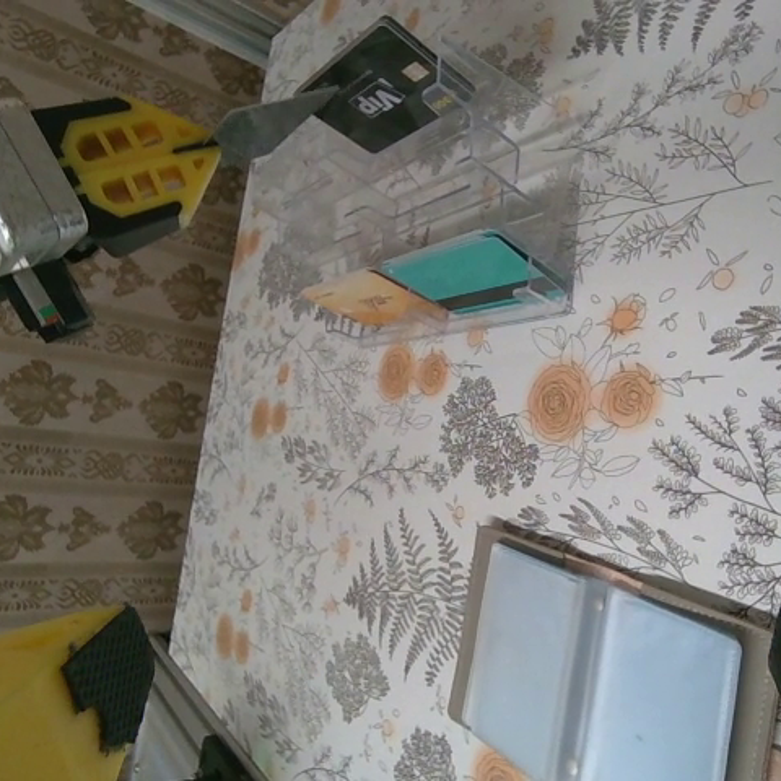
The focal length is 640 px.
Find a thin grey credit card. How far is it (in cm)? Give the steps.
Position in the image: (378, 98)
Edge pixels: (347, 51), (414, 131)
Size in the image = √((414 - 347)² + (131 - 51)²) = 104 px
True size ≈ 5.2 cm
Depth = focal length × true size / size in the image = 640 × 5.2 / 104 = 32.0 cm
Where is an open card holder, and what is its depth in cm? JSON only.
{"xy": [597, 667], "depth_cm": 26.7}
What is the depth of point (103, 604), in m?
0.702
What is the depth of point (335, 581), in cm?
45.2
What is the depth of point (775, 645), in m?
0.094
